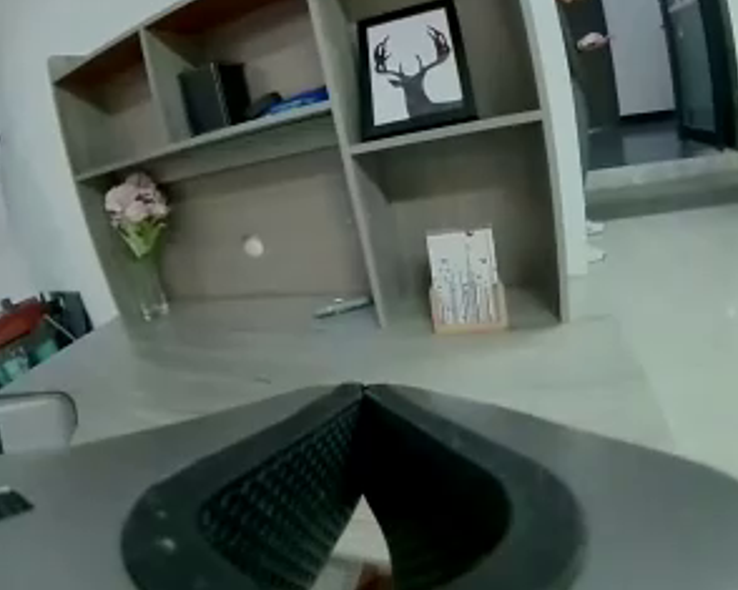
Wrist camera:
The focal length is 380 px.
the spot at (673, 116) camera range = 2771 millimeters.
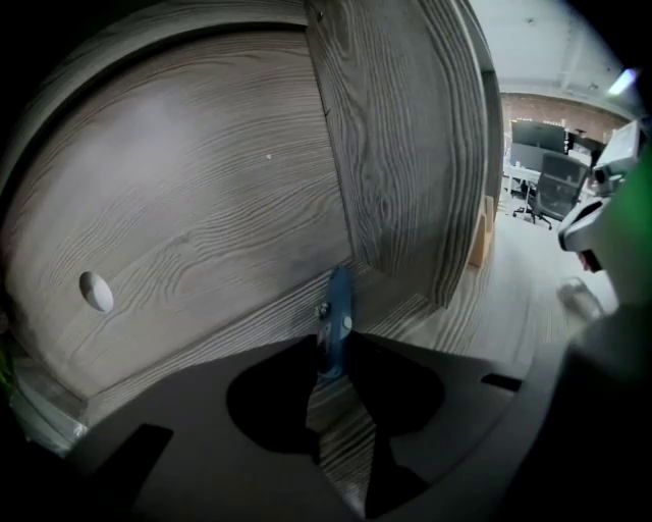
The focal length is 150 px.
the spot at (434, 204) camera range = 87 millimeters.
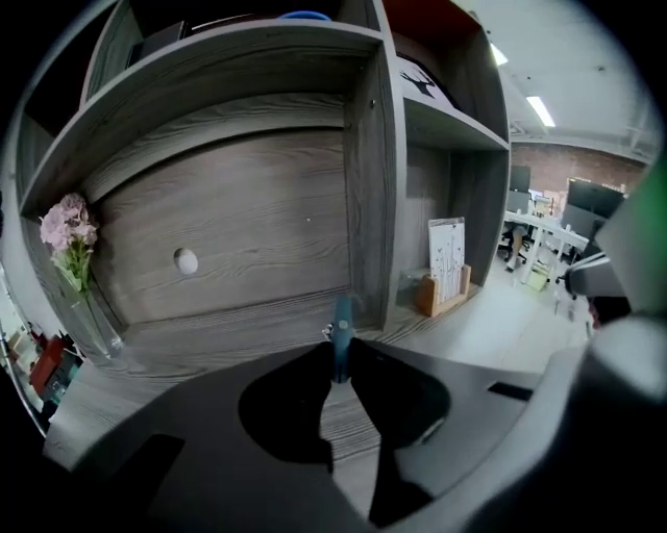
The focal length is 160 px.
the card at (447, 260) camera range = 215 millimeters.
